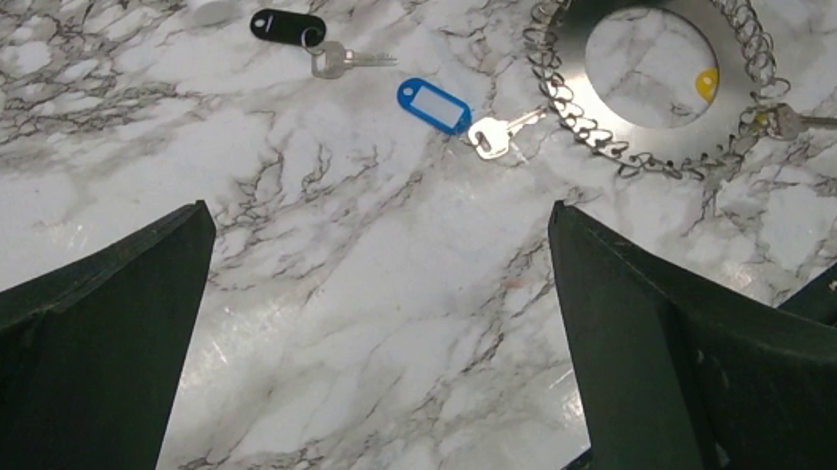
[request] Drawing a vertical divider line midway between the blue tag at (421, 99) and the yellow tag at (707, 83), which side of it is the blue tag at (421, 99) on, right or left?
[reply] Left.
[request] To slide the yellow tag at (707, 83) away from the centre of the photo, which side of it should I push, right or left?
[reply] Left.
